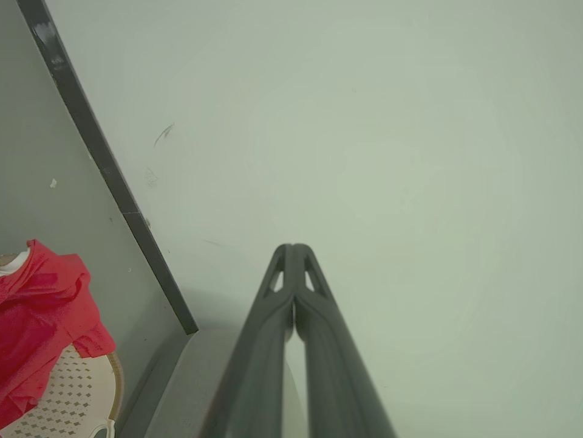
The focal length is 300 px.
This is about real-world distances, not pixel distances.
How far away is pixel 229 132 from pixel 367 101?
0.237 meters

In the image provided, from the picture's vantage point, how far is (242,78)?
463mm

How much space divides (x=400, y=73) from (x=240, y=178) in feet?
1.055

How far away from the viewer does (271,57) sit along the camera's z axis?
17.33 inches

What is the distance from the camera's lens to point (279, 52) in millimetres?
434

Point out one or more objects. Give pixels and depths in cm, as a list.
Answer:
- clothing (24,322): 33.9 cm
- basket (73,395): 41.4 cm

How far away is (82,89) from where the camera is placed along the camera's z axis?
19.75 inches

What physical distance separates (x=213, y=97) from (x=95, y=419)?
0.499 metres

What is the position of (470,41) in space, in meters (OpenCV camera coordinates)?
(0.245, -0.243, 0.386)

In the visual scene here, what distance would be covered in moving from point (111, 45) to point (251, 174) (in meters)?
0.301

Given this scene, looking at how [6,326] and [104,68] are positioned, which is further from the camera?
[104,68]

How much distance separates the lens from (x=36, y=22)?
0.439 meters

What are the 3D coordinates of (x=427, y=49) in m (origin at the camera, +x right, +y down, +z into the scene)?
(0.192, -0.238, 0.403)

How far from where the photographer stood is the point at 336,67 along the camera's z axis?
0.436 m

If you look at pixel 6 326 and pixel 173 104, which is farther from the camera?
pixel 173 104

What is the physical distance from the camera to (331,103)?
46.7 cm

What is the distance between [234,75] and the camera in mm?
461

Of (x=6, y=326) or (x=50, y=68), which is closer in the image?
(x=6, y=326)
